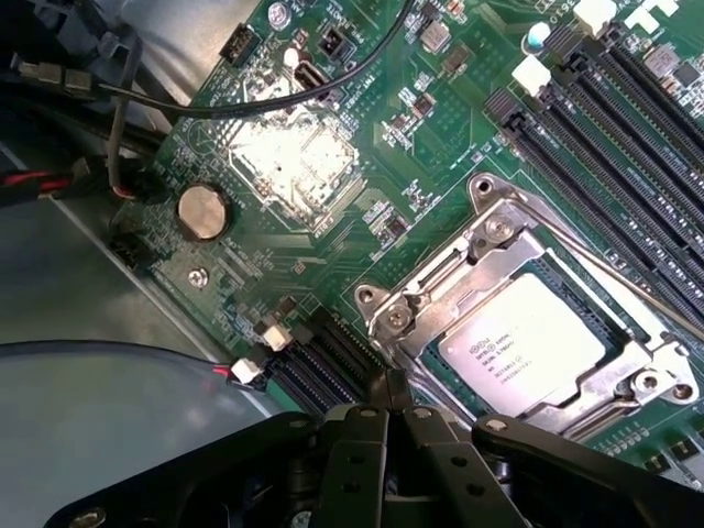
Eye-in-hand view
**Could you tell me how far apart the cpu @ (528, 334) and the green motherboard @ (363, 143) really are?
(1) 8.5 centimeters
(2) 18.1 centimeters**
(1)

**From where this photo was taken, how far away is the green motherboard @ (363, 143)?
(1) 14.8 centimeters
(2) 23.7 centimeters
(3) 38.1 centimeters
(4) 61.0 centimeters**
(1)

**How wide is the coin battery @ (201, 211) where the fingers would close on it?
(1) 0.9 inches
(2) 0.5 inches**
(1)

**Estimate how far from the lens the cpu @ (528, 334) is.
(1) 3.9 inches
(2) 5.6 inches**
(2)

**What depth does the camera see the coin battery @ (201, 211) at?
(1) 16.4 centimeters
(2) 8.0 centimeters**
(1)

